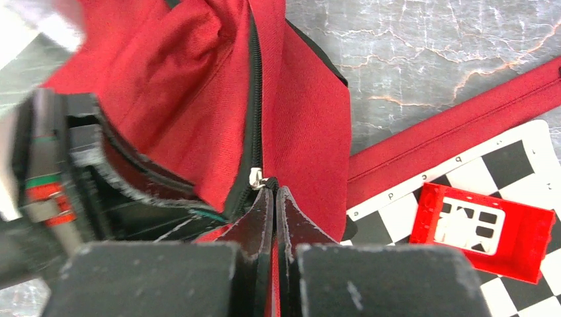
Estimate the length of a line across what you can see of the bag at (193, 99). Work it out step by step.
Physical span ≈ 29.2 cm
Opposite edges: (53, 75), (350, 127)
Span in pixels = √((350 − 53)² + (127 − 75)²) = 302 px
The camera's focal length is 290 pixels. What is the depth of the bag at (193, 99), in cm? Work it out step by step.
Distance = focal length × physical span ÷ span in pixels = 290 × 29.2 ÷ 302 = 28.0 cm
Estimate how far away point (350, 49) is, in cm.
28.4
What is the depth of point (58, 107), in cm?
12.2
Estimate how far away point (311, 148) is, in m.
0.25
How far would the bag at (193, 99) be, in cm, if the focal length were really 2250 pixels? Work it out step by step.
Distance = focal length × physical span ÷ span in pixels = 2250 × 29.2 ÷ 302 = 217.5 cm
